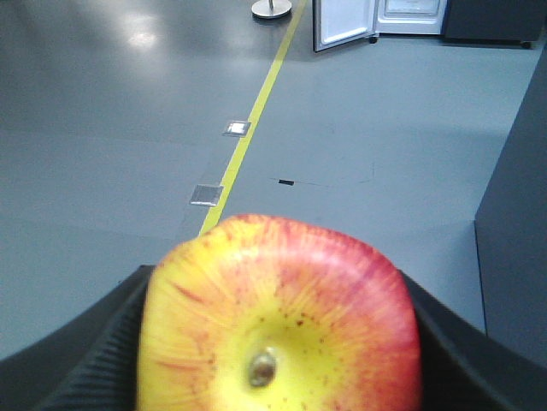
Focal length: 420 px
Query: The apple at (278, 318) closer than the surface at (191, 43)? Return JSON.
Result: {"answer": true}
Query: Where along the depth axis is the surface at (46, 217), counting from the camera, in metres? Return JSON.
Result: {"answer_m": 1.735}
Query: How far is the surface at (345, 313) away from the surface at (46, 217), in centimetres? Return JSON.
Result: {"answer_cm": 189.2}
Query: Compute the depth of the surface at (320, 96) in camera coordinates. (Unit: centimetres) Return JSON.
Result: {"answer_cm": 214.2}
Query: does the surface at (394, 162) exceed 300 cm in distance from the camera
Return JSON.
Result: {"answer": false}
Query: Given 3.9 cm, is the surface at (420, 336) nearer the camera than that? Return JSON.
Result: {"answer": false}
